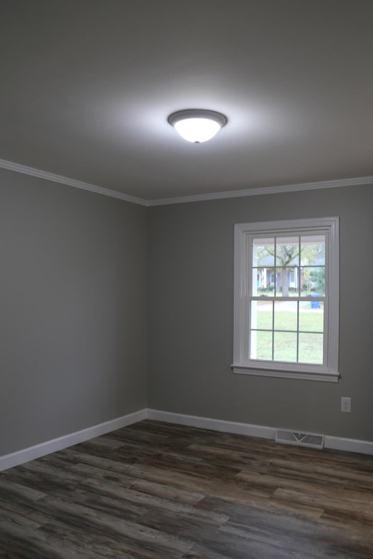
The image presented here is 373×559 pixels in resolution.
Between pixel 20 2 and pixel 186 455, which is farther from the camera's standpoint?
pixel 186 455

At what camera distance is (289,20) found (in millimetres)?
1803

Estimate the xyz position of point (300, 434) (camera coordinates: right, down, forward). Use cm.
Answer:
(108, 147, 449)

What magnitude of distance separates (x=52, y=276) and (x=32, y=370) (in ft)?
2.70

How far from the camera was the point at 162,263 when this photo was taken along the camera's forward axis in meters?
5.36

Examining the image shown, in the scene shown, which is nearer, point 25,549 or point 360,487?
point 25,549

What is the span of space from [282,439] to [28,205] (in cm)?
311

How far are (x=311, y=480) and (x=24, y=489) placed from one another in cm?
212

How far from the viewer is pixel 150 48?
6.60 ft

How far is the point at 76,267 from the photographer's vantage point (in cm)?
453

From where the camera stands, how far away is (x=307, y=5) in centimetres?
171

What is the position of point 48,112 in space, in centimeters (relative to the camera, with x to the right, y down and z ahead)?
(-77, -93, 277)

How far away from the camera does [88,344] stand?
464 cm

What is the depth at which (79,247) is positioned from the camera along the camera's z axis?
456 centimetres

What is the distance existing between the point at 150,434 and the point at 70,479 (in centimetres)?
125

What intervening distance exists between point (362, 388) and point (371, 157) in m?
1.99

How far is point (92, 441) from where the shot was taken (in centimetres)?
453

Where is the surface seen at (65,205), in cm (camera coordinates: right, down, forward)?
(-109, -66, 442)

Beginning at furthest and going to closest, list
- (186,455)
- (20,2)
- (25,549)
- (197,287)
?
(197,287), (186,455), (25,549), (20,2)

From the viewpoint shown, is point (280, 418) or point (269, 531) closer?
point (269, 531)

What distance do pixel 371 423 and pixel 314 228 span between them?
1.85 m

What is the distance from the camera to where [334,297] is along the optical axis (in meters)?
4.39

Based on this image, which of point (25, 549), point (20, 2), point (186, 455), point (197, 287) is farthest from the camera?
point (197, 287)
